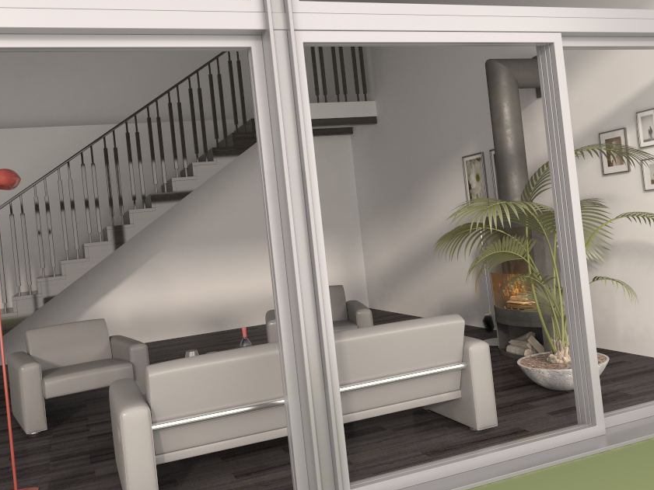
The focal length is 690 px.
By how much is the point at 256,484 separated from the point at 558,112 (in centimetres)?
256

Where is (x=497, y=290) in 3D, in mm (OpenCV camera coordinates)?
(1584, 425, 6406)

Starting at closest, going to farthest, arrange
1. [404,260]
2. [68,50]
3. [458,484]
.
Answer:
[68,50] < [458,484] < [404,260]

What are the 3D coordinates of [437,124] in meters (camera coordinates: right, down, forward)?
(1.31, -1.43, 8.11)

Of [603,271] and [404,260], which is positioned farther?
[404,260]

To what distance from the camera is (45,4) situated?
278cm

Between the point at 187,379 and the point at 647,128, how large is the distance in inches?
154

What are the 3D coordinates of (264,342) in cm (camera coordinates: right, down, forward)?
(-76, 117, 839)

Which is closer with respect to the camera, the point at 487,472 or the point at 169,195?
the point at 487,472

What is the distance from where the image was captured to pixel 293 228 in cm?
309

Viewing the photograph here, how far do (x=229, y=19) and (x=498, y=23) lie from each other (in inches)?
56.4

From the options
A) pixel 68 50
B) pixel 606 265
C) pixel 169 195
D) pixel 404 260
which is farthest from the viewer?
pixel 404 260

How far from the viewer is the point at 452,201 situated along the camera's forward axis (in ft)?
26.2

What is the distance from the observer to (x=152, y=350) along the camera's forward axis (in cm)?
868

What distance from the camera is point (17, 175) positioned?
149 inches

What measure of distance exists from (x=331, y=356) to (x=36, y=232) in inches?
274

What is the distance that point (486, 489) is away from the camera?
3248mm

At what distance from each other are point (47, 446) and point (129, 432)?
1.86 m

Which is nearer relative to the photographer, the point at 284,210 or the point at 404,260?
the point at 284,210

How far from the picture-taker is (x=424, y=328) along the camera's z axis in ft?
12.8

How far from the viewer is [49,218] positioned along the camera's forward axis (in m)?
8.13

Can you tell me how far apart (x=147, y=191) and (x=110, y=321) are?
1.81m

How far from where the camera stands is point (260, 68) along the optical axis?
3.18 m
